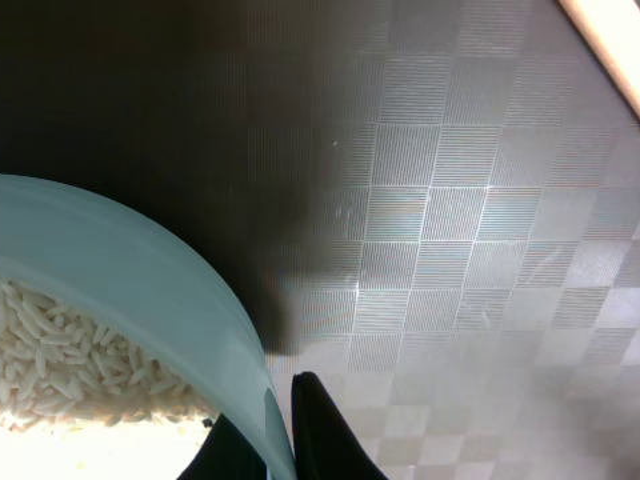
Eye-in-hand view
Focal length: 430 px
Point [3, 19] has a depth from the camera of 65 mm.
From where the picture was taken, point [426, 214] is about 92 mm away.
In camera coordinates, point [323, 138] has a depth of 82 mm.
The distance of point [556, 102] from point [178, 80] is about 70 mm.
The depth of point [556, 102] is 85 mm.
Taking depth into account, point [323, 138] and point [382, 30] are 21 mm apart.
